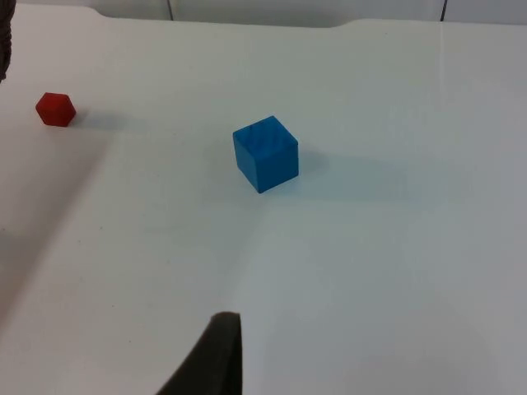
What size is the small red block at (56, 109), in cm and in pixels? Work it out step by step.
Actual span ≈ 3.7 cm
Opposite edges: (56, 94), (56, 126)
Span in pixels = 126 - 94 = 32 px
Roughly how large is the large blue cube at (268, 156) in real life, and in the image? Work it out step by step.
Actual span ≈ 6.6 cm
Opposite edges: (253, 124), (281, 183)
Span in pixels = sqrt((281 - 253)^2 + (183 - 124)^2) = 65 px
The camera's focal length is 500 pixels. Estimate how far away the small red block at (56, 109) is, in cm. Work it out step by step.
Depth = focal length * actual span / span in pixels = 500 * 3.7 / 32 = 57.8 cm
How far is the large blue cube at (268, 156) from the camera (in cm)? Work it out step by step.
Depth = focal length * actual span / span in pixels = 500 * 6.6 / 65 = 50.8 cm
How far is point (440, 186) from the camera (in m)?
0.50
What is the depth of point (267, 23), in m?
0.74
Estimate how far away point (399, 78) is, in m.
0.62
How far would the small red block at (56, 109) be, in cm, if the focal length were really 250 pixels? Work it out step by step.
Depth = focal length * actual span / span in pixels = 250 * 3.7 / 32 = 28.9 cm
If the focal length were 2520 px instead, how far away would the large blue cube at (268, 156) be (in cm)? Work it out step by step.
Depth = focal length * actual span / span in pixels = 2520 * 6.6 / 65 = 255.9 cm
